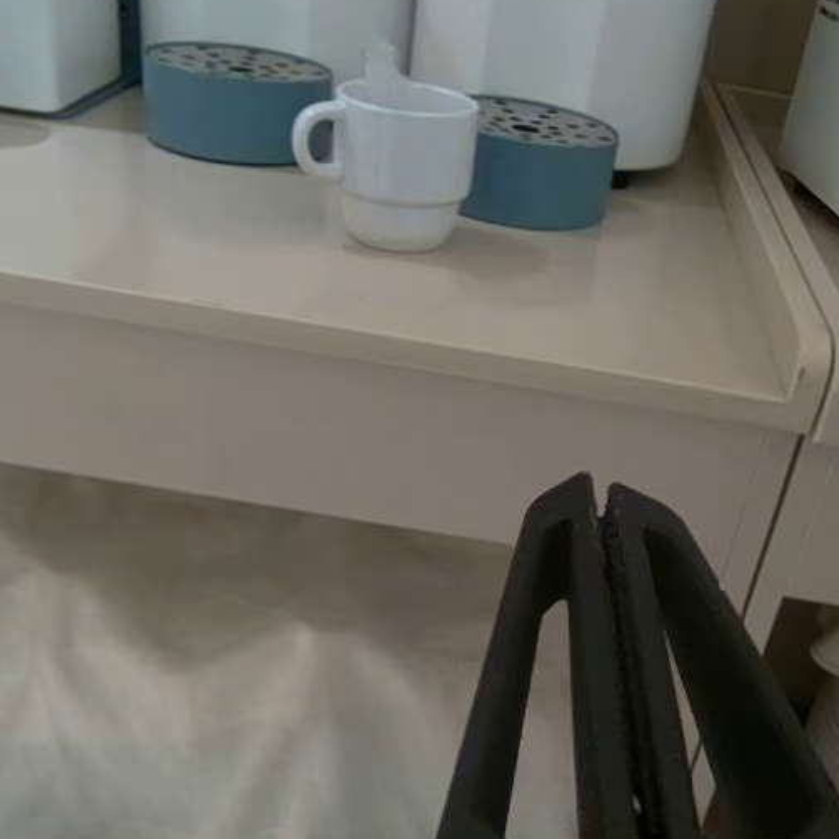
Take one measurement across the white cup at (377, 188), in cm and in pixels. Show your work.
Physical size ≈ 6.9 cm
Edges: (371, 244), (388, 107)
Apparent size = √((388 - 371)² + (244 - 107)²) = 138 px
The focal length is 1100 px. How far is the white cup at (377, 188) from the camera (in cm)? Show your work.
Depth = focal length × physical size / apparent size = 1100 × 6.9 / 138 = 55.0 cm
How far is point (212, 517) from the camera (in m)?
0.816
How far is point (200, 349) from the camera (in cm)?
50.0
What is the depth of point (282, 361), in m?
0.500
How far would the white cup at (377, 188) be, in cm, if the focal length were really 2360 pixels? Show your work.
Depth = focal length × physical size / apparent size = 2360 × 6.9 / 138 = 118.0 cm
